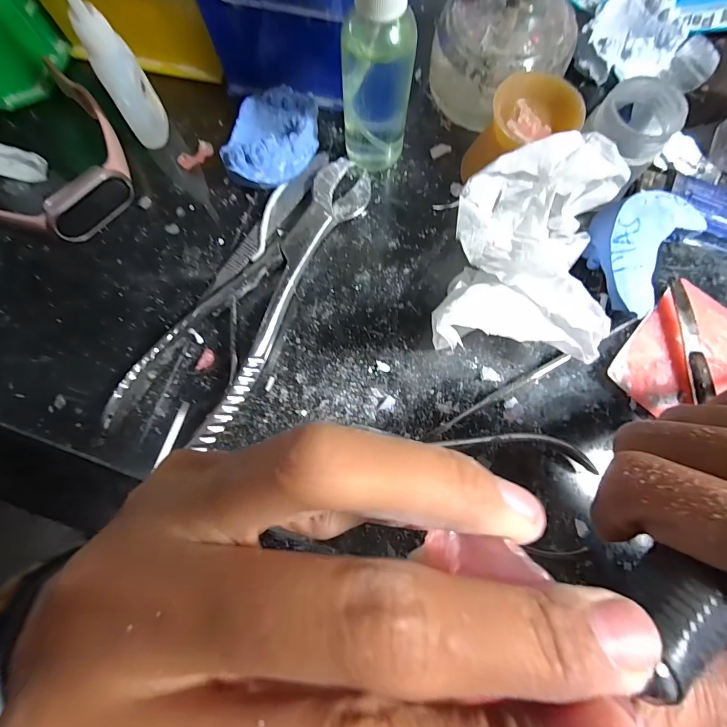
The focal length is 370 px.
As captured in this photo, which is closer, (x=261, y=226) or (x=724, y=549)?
(x=724, y=549)

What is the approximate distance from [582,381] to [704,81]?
20.8 cm

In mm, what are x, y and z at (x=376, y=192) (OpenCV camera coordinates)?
(8, -103, 224)

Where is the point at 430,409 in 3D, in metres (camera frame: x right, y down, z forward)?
(0.036, 0.025, 0.197)

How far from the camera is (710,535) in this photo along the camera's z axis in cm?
8.1

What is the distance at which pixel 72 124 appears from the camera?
0.24 meters

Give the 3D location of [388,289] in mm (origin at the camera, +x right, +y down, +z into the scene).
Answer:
(14, -42, 212)

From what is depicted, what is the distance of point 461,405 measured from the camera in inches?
7.79

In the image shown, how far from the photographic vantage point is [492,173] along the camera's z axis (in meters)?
0.17

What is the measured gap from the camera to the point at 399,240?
0.22 metres

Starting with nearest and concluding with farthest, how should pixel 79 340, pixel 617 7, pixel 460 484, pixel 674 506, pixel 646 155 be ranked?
pixel 460 484 < pixel 674 506 < pixel 646 155 < pixel 79 340 < pixel 617 7

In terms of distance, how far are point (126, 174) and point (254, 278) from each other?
9.9 centimetres

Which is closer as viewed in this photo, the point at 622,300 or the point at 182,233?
the point at 622,300

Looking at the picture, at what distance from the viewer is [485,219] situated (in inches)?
7.17

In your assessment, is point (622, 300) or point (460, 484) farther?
point (622, 300)

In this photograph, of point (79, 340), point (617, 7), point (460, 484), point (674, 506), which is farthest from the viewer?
point (617, 7)

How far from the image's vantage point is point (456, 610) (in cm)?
5.4

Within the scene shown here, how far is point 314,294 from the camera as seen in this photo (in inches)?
8.32

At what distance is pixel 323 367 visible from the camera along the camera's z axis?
0.20 meters

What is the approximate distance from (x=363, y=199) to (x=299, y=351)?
98mm

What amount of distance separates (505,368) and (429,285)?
6.2cm

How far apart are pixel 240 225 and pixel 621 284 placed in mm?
211
